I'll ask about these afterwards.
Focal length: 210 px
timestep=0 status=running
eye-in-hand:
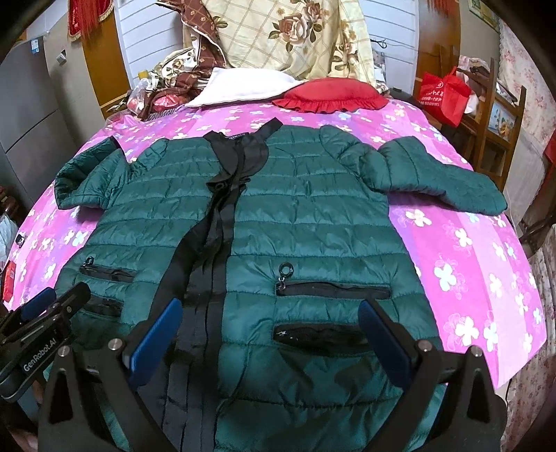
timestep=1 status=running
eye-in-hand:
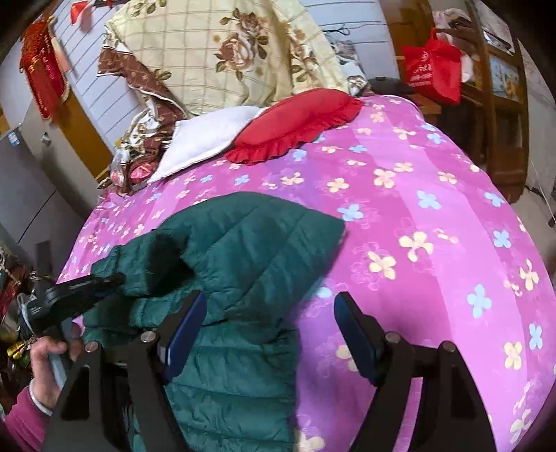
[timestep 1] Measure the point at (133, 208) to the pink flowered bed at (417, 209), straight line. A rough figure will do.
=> Approx. 82 cm
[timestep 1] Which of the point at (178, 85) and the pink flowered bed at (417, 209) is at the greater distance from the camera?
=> The point at (178, 85)
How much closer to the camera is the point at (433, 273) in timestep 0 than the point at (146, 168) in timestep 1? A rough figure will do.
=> 63 cm
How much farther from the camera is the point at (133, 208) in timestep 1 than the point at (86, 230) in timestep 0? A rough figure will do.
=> 35 cm
